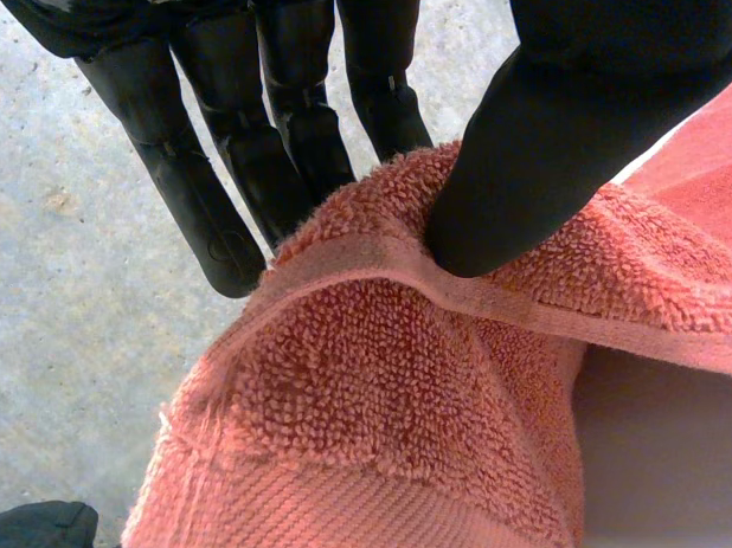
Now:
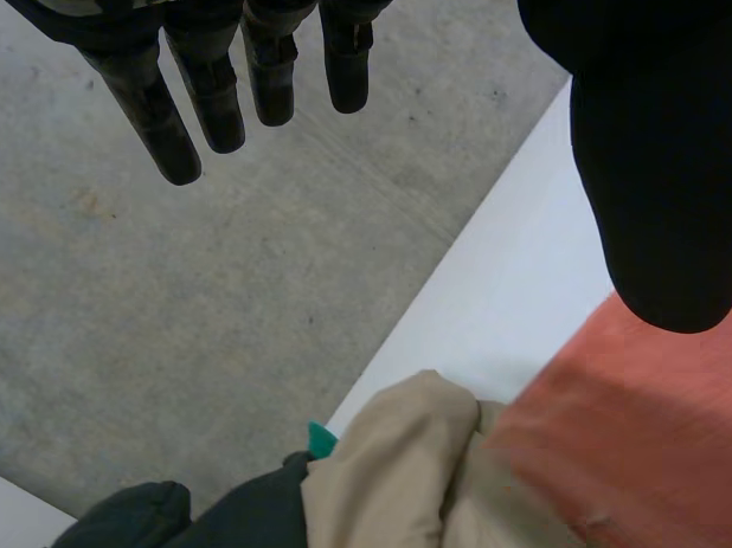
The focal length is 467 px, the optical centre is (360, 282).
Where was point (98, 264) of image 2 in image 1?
[55, 265]
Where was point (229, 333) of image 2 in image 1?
[173, 356]
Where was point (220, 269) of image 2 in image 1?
[178, 292]
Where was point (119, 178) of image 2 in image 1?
[95, 184]
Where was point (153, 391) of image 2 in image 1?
[82, 402]
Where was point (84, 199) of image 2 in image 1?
[55, 198]
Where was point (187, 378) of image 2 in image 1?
[121, 394]
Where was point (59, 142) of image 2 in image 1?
[43, 138]
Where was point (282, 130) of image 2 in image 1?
hidden
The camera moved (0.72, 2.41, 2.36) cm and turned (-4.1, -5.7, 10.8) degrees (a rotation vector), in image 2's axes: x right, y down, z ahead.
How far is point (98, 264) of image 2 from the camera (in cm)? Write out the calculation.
In image 1: (55, 265)
Lens distortion: small
Corrected for the turn = (55, 265) rotated by (4.1, 5.7, -10.8) degrees = (116, 284)
Shift in y = 284 − 264 = 20 px
Pixels from centre = 284 − 282 = 2 px
Depth = (focal length × move down − pixels from centre × move ahead) / shift = (467 × 2.41 − 2 × 2.36) / 20 = (1125.47 − 4.72) / 20 = 1120.75 / 20 = 56.0 cm
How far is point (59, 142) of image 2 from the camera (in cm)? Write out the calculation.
In image 1: (43, 138)
Lens distortion: small
Corrected for the turn = (43, 138) rotated by (4.1, 5.7, -10.8) degrees = (78, 167)
Shift in y = 167 − 142 = 25 px
Pixels from centre = 167 − 282 = -115 px
Depth = (focal length × move down − pixels from centre × move ahead) / shift = (467 × 2.41 − (-115) × 2.36) / 25 = (1125.47 − (-271.4)) / 25 = 1396.87 / 25 = 55.9 cm
